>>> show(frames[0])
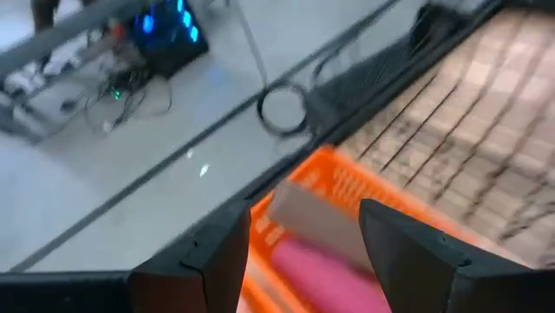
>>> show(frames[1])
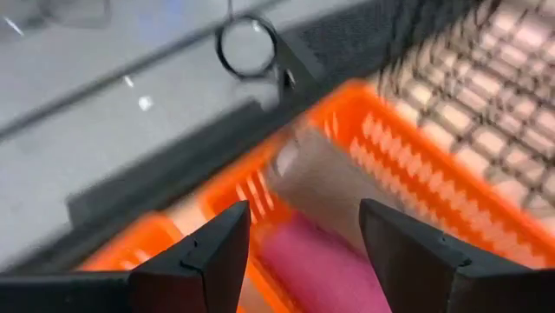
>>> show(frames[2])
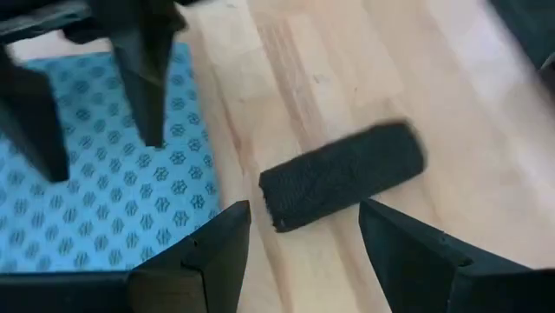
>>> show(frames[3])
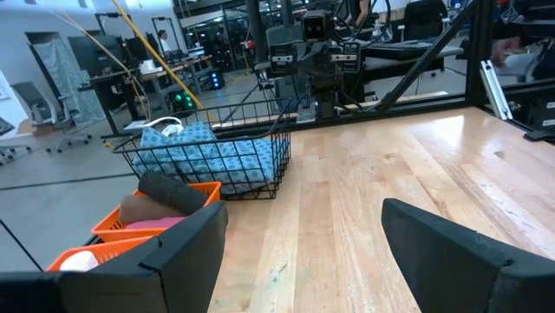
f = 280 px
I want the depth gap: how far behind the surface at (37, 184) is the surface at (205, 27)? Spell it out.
Six feet.
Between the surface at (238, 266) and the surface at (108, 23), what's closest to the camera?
The surface at (238, 266).
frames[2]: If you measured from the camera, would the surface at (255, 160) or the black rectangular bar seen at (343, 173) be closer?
The black rectangular bar seen at (343, 173).
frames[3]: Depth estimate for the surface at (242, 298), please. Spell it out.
One foot.
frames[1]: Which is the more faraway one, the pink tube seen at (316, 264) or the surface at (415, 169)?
The surface at (415, 169).
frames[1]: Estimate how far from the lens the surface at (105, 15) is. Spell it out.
Five feet.
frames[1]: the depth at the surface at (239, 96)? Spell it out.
Four feet.
